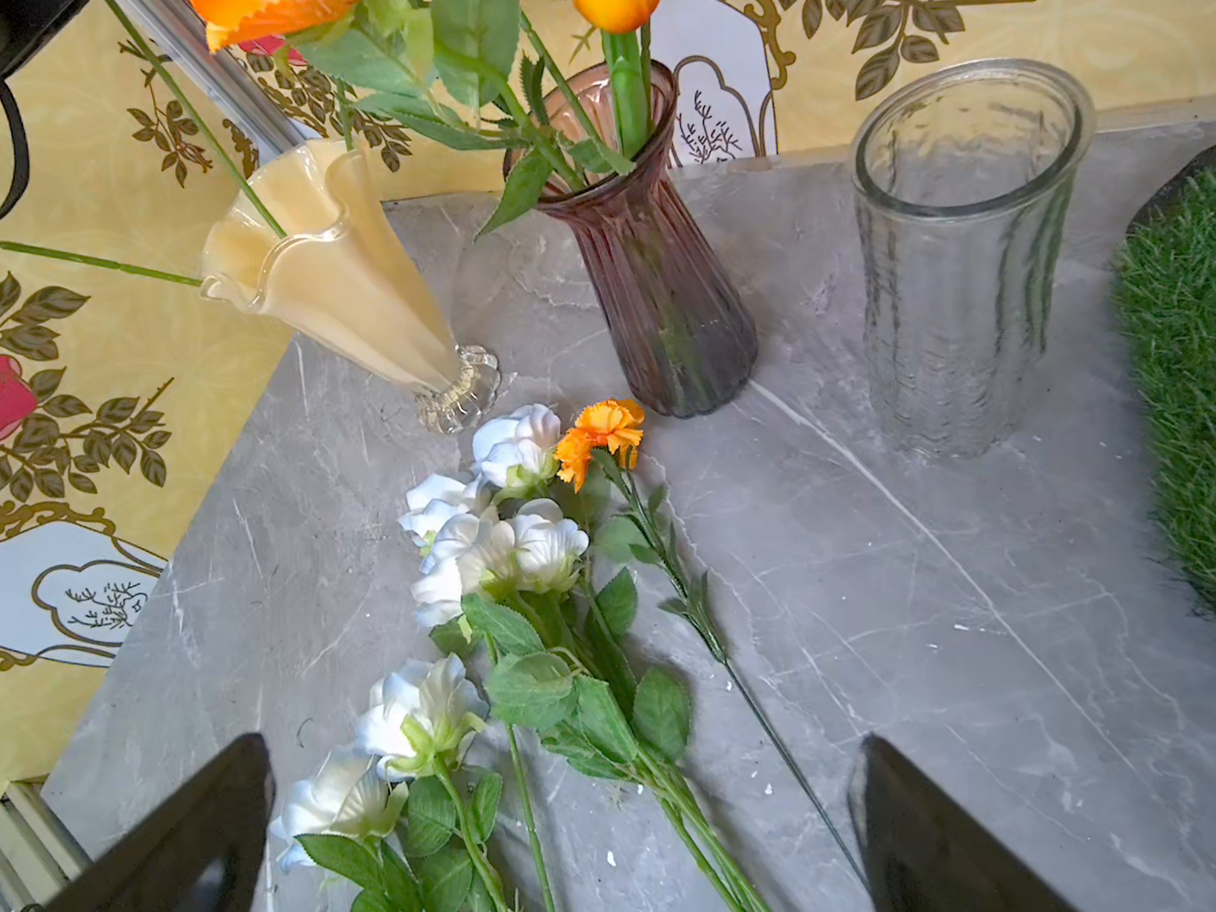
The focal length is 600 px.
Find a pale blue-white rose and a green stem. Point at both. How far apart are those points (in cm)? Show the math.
Pale blue-white rose: pixel (420, 723), depth ≈ 39.4 cm
Green stem: pixel (153, 59), depth ≈ 64.9 cm
Gap in the image plane ≈ 65.2 cm
Depth gap = 64.9 - 39.4 = 25.5 cm
Straight-line distance = sqrt(gap in the image plane^2 + depth gap^2) = sqrt(65.2^2 + 25.5^2) = 70.0 cm
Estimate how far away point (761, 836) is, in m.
0.324
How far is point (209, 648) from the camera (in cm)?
57.4
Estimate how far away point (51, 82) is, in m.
0.580
